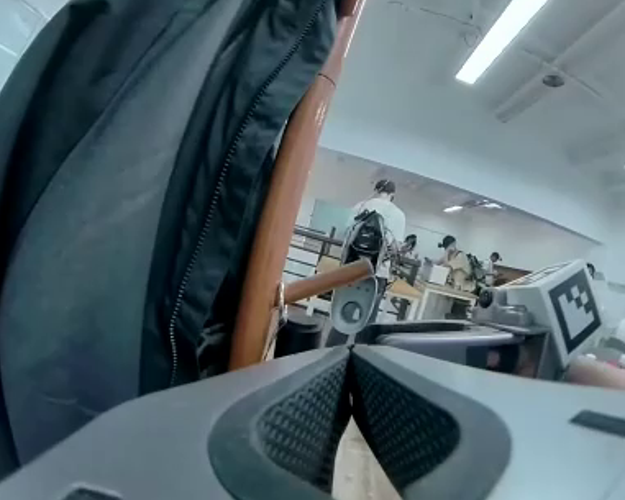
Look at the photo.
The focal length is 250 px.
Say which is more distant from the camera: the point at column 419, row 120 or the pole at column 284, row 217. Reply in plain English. The point at column 419, row 120 is more distant.
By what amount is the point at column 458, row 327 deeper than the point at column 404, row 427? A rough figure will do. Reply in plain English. 0.13 m farther.
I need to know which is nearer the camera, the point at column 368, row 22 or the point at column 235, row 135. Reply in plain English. The point at column 235, row 135 sits closer.
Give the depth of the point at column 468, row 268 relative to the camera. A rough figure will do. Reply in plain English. Depth: 3.32 m.
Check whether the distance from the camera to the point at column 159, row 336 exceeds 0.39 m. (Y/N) N.
